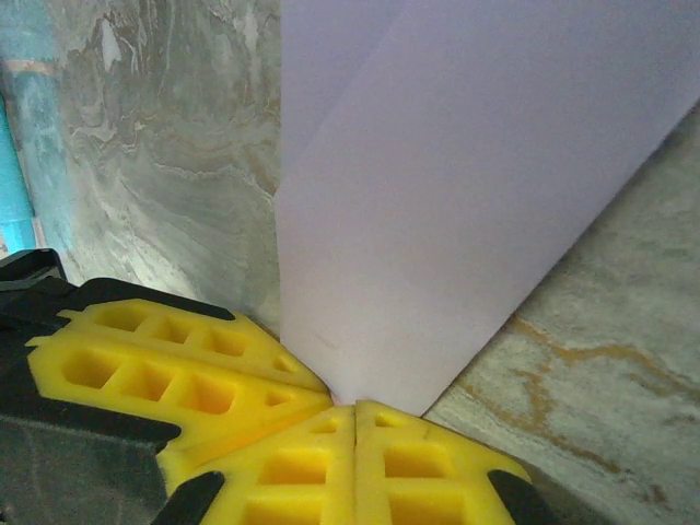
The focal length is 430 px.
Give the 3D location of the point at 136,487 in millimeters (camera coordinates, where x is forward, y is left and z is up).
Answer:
(74, 38, -39)

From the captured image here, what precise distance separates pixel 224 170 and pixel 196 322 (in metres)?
0.043

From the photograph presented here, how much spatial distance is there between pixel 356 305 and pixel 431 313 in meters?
0.019

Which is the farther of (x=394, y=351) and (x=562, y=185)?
(x=394, y=351)

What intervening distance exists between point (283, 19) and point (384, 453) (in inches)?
3.41

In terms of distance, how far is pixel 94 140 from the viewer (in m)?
0.208

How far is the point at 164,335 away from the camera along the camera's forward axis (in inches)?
4.07

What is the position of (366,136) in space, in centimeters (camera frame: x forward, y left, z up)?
(7.8, -0.3, 2.3)

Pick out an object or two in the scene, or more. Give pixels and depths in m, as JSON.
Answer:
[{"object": "paper plane", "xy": [459, 197], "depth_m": 0.067}]

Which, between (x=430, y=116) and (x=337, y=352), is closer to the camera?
(x=430, y=116)

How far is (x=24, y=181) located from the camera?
398mm

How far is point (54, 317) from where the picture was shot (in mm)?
94

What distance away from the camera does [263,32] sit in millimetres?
95

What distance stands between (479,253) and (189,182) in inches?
4.14

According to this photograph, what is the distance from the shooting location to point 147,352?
9.2cm

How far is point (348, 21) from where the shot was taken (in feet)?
0.250

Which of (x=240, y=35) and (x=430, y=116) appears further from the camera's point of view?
(x=240, y=35)

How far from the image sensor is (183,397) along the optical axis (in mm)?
86
